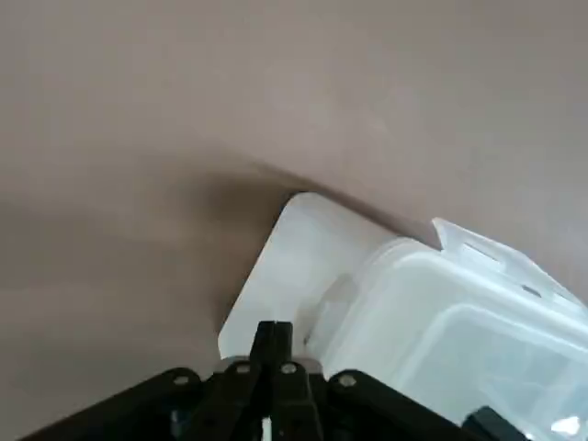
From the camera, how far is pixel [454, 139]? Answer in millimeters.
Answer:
about 275 millimeters
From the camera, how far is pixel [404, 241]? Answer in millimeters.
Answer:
about 148 millimeters
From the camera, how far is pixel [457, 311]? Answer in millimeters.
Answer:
about 140 millimeters
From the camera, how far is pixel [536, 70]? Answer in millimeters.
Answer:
about 281 millimeters
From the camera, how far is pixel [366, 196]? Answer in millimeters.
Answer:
about 262 millimeters
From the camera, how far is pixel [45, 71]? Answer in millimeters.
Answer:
about 166 millimeters
